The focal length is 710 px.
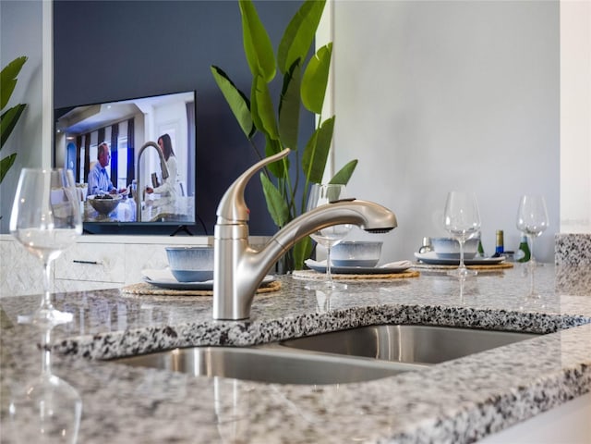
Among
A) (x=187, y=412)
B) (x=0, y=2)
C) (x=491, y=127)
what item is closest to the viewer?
(x=187, y=412)

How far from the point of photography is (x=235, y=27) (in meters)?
4.50

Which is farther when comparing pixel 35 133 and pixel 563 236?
pixel 35 133

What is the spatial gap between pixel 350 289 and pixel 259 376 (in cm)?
61

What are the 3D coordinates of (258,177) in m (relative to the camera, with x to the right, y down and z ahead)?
(-0.23, -0.27, 4.35)

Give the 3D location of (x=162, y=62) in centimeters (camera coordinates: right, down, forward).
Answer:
(-91, -109, 486)

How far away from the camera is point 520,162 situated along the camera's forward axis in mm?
3363

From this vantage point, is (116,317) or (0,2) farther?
(0,2)

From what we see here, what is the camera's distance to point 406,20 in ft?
12.5

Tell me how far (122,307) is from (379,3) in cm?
315

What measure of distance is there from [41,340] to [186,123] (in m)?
3.63

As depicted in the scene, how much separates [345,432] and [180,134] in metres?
4.05

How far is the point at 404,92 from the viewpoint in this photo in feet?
12.5

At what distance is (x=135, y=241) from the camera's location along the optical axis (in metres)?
4.09

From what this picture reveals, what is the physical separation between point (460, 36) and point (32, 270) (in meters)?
3.17

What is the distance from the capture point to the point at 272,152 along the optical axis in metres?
3.83

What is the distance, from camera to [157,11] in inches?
192

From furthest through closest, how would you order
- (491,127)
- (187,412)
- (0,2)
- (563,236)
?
(0,2)
(491,127)
(563,236)
(187,412)

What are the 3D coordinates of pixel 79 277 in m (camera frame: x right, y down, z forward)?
(-1.33, 0.34, 4.38)

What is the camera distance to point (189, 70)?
4715 millimetres

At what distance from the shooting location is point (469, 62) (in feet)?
11.7

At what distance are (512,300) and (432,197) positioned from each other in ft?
7.80

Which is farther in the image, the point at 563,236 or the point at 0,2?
the point at 0,2
